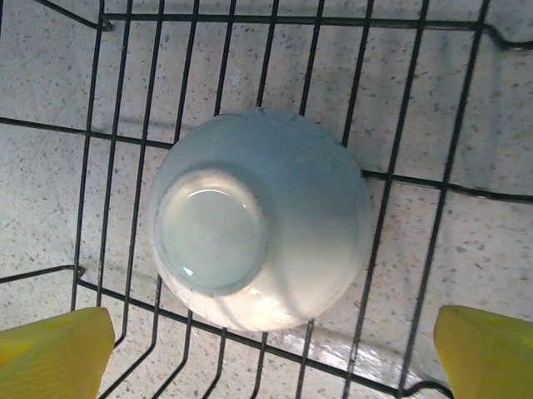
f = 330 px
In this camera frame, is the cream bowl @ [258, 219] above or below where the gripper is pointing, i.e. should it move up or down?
Up, as the camera sees it.
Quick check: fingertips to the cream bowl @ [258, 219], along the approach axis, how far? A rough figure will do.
0.03m more.
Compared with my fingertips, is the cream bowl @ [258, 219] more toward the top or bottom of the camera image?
The cream bowl @ [258, 219] is nearer the top of the camera image than the fingertips.
